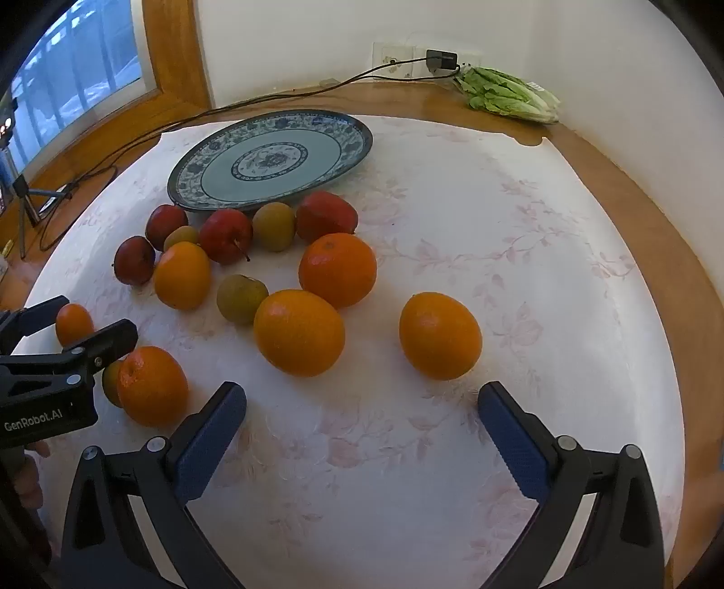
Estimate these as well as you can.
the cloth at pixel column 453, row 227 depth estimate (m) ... 0.169
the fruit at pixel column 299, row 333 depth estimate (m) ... 0.099
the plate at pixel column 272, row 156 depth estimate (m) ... 0.213
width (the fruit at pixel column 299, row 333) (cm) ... 3.8
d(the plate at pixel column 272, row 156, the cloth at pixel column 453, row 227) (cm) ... 16.6
